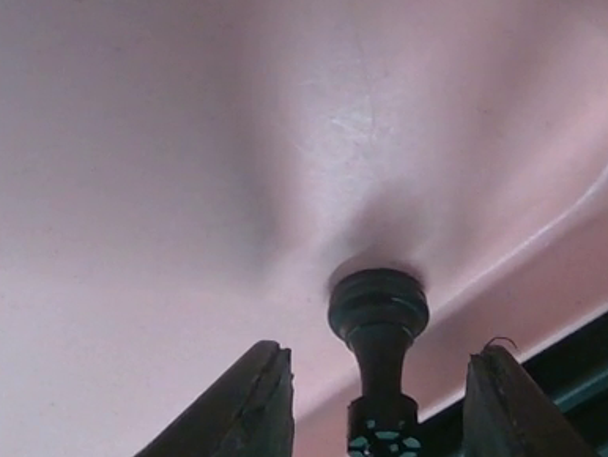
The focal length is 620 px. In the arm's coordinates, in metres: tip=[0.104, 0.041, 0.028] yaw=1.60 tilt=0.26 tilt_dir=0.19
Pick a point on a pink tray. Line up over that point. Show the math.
Pink tray: pixel (227, 46)
Spot straight below the gripper: (387, 378)
Error right in the image ≈ -0.020 m
Error up in the image ≈ 0.048 m
Image right, in the arm's axes = (cos(yaw), sin(yaw)) = (cos(1.60), sin(1.60)) = (-0.029, 1.000)
Image up, in the arm's axes = (-sin(yaw), cos(yaw)) = (-1.000, -0.029)
Move = error right × image right + error up × image up = -0.020 × (-0.029, 1.000) + 0.048 × (-1.000, -0.029) = (-0.047, -0.021) m
Target = tip + move = (0.104, 0.041) + (-0.047, -0.021) = (0.057, 0.020) m
Length of the move = √((-0.047)² + (-0.021)²) = 0.051 m
Lined up before the move (within 0.02 m)? 0.051 ≥ 0.02, so no
